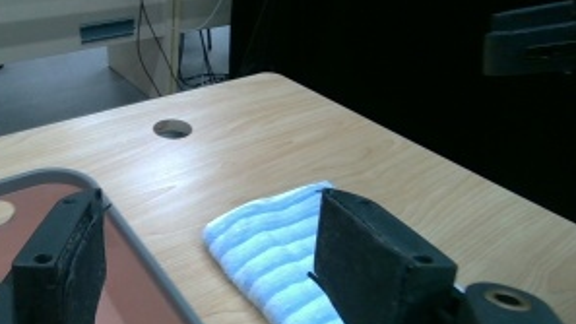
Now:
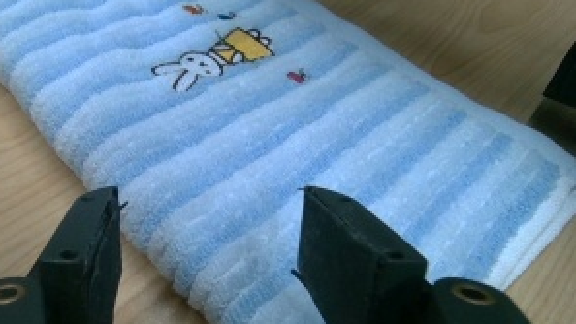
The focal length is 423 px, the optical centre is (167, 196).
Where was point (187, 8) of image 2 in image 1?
hidden
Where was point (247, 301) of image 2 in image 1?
out of view
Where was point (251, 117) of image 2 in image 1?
out of view
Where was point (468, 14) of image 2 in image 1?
[539, 276]
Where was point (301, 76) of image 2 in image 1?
hidden
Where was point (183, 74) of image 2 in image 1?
hidden
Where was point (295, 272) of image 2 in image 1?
on the gripper
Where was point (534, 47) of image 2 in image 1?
out of view
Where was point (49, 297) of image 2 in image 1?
on the gripper
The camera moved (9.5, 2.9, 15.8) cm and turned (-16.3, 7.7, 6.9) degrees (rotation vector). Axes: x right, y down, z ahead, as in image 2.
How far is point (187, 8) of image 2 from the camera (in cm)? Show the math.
In image 1: hidden, so can't triangulate
Depth ~ 20.1 cm
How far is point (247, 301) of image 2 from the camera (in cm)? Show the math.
In image 1: out of view, so can't triangulate
Depth ~ 12.1 cm
